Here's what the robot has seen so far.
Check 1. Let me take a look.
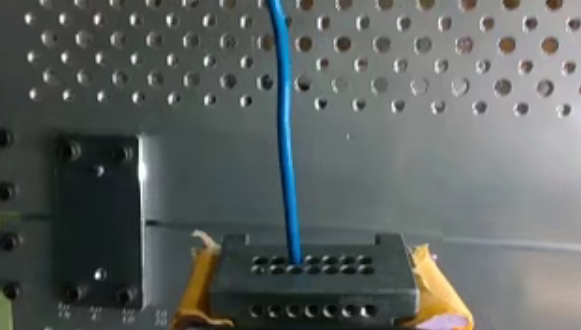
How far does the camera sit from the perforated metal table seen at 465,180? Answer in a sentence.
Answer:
Measured from the camera, the perforated metal table seen at 465,180 is 29.0 centimetres away.
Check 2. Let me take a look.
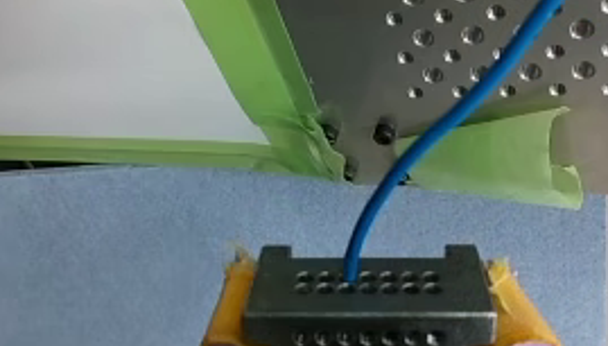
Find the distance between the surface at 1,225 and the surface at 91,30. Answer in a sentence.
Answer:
The 3D distance between the surface at 1,225 and the surface at 91,30 comes to 22.6 centimetres.
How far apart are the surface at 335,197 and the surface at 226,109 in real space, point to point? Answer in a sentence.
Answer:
The distance of the surface at 335,197 from the surface at 226,109 is about 9.3 centimetres.
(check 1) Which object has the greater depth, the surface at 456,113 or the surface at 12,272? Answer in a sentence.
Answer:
Looking at the surface at 456,113 and the surface at 12,272, the one further back is the surface at 12,272.
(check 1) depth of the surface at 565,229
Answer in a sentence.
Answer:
The z-distance from the camera to the surface at 565,229 is 28.5 centimetres.
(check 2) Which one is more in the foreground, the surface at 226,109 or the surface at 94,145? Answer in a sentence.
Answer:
The surface at 226,109 and the surface at 94,145 differ in depth, and the closer of them is the surface at 226,109.
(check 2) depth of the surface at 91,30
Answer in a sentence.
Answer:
Seen from the camera, the surface at 91,30 lies at a depth of 34.7 centimetres.
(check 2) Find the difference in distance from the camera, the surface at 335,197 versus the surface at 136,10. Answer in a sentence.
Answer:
Along the viewing axis, the surface at 335,197 lies beyond the surface at 136,10 by 9.4 centimetres.
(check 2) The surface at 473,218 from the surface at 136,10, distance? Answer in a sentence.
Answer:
The surface at 473,218 and the surface at 136,10 sit about 22.3 centimetres from each other.
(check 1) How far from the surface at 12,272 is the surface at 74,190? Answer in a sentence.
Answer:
The distance from the surface at 74,190 to the surface at 12,272 is 6.8 centimetres.
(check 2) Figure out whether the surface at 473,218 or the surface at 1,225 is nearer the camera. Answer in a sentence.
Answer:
Comparing how far the surface at 1,225 and the surface at 473,218 are from the camera, the nearer is the surface at 473,218.
